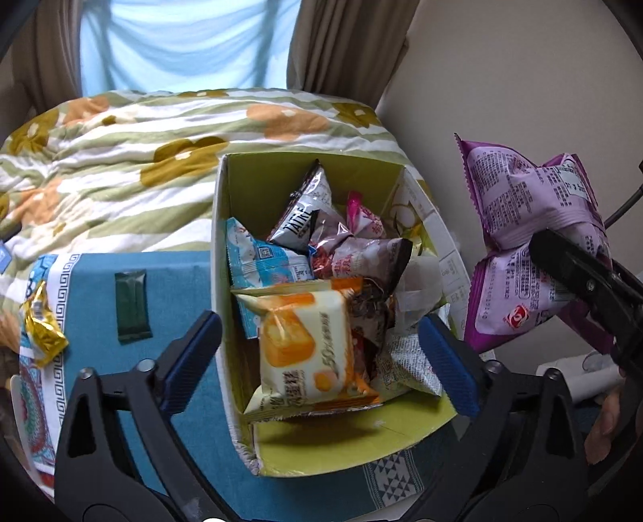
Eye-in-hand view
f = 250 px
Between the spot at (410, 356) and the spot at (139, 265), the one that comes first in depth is the spot at (410, 356).
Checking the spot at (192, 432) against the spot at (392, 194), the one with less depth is the spot at (192, 432).
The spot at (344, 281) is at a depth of seven inches.
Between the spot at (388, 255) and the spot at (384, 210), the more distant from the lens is the spot at (384, 210).
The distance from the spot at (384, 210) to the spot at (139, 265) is fourteen inches.
